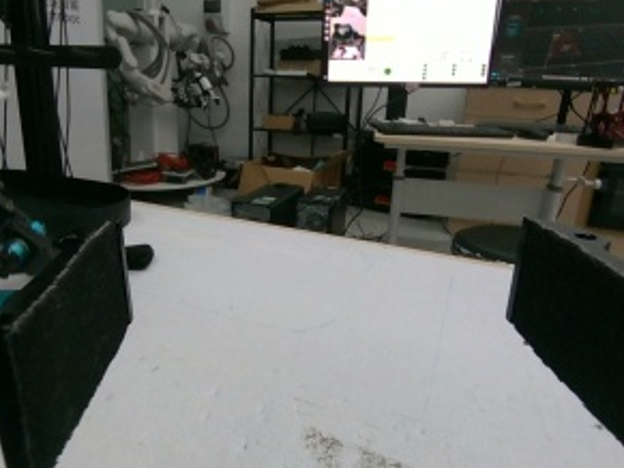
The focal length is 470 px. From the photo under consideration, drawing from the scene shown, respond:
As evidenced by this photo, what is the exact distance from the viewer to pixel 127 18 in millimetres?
2757

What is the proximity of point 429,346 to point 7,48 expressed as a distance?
56.8cm

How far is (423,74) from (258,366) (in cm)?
164.5

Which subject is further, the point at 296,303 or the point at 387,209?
the point at 387,209

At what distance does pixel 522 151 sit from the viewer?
1.407 m

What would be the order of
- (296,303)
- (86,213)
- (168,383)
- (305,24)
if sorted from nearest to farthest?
(168,383), (296,303), (86,213), (305,24)

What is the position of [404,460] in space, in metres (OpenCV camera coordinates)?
(0.041, 0.103, 0.217)

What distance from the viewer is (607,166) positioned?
2316 mm

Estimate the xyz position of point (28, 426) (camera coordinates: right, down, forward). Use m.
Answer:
(-0.039, 0.027, 0.062)

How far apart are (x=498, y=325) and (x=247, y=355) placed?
18.3cm

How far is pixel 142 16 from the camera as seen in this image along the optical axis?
2815 millimetres

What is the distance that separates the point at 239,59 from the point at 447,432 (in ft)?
11.412

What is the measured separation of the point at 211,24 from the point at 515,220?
2550 millimetres

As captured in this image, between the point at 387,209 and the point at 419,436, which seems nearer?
the point at 419,436

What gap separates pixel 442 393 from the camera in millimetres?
266

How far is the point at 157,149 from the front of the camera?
10.234 ft

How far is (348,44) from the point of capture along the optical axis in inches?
67.54

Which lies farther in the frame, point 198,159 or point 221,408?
point 198,159

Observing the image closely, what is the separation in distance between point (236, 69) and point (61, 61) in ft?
10.113

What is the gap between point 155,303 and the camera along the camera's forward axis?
0.341 meters

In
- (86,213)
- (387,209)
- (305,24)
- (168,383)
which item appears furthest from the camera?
(305,24)

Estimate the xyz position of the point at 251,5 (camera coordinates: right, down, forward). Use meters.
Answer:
(-0.429, -1.622, 3.242)

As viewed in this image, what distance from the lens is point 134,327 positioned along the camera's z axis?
1.005 ft
